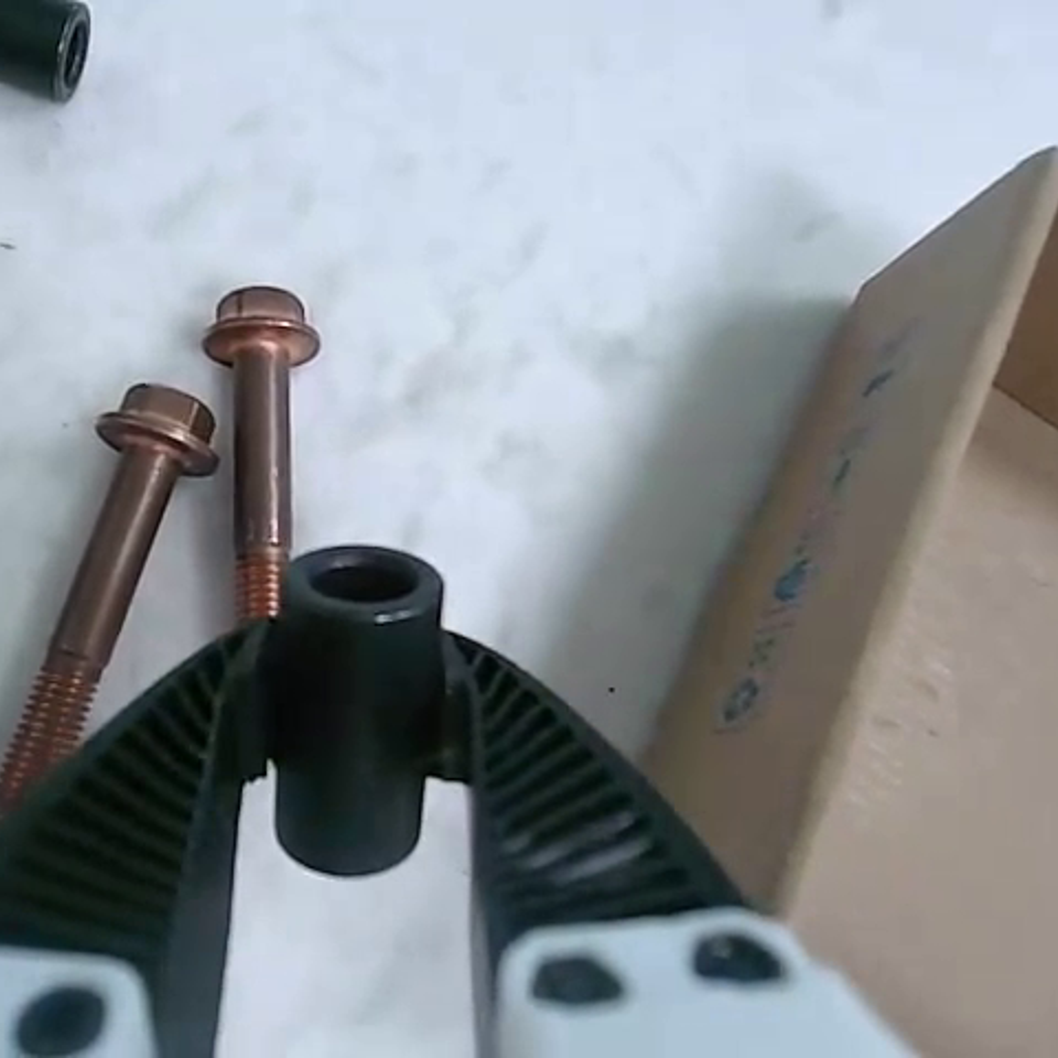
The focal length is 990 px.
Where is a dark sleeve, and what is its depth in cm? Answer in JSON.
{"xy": [353, 772], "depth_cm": 12.4}
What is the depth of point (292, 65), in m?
0.23
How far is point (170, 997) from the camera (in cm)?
8.3
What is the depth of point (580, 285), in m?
0.23
